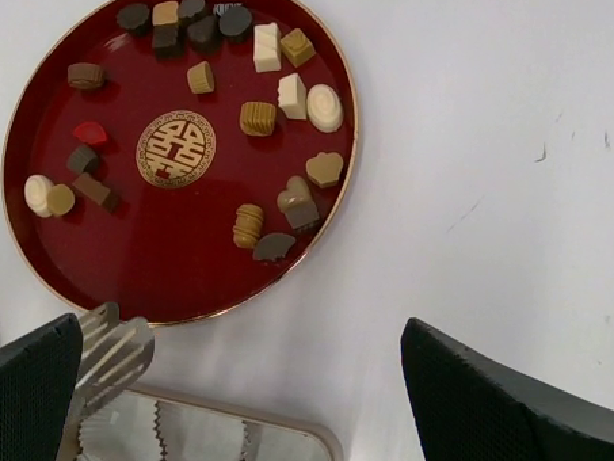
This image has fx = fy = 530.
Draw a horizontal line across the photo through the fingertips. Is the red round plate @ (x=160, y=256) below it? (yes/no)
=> No
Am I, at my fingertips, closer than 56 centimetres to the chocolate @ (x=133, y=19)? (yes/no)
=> Yes
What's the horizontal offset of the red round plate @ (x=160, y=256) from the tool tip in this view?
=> Left 6.7 centimetres
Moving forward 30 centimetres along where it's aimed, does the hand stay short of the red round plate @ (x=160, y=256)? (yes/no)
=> No
